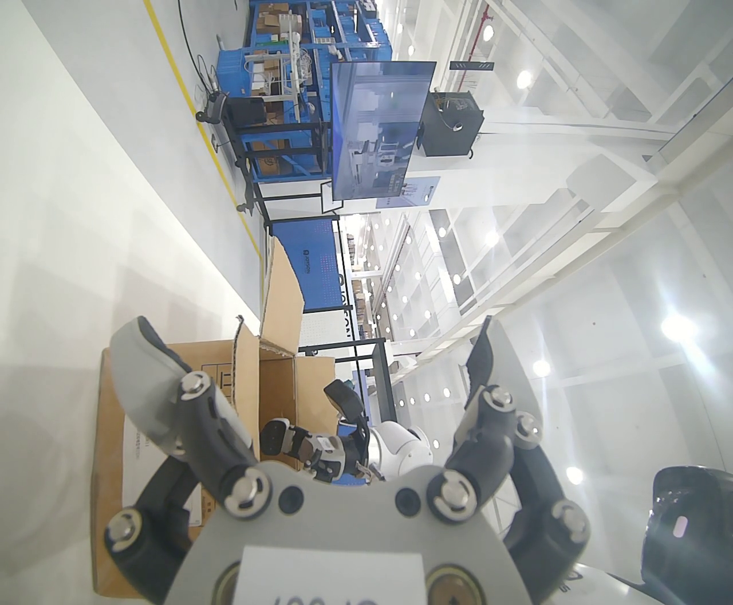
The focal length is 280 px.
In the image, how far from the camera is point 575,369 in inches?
164.33

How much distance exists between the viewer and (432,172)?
321.1cm

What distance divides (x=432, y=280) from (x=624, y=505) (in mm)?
4903

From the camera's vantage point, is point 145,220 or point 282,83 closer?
point 145,220

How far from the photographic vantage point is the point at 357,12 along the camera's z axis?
324.3 centimetres

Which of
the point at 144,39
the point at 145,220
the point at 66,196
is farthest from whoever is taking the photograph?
the point at 144,39

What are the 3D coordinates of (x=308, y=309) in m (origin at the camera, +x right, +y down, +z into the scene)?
(-0.535, 0.030, 3.504)

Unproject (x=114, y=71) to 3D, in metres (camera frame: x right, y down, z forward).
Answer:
(-1.079, -1.078, 1.123)

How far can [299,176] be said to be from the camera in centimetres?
311.3

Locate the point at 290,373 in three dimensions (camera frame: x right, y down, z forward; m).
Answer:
(-0.121, 0.133, 0.555)

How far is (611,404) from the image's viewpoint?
4004 millimetres

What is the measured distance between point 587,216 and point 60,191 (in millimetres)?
5305

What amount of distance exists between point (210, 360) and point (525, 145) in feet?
13.961

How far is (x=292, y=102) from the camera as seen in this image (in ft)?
8.736

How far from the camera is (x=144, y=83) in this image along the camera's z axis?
4.423 ft

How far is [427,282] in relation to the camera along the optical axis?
5.985 m

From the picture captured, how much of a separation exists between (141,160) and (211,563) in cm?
182.4

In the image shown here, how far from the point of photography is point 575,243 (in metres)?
3.899

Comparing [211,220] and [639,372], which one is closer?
[211,220]

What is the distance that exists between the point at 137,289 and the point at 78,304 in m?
0.089

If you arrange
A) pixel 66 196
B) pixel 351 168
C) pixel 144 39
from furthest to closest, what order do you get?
pixel 351 168, pixel 144 39, pixel 66 196

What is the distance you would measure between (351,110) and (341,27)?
6.391ft
